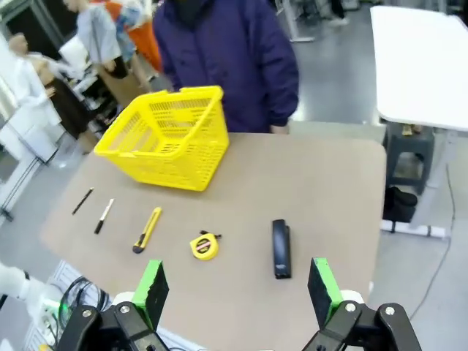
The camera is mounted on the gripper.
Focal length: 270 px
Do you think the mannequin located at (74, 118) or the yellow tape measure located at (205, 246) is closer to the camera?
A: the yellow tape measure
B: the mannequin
A: the yellow tape measure
